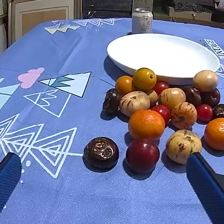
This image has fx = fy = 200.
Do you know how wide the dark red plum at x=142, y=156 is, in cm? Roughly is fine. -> about 4 cm
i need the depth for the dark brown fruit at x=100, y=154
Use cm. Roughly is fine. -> about 23 cm
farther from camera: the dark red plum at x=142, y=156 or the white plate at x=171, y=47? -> the white plate
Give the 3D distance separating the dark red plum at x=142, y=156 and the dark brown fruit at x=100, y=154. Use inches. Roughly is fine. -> about 2 in
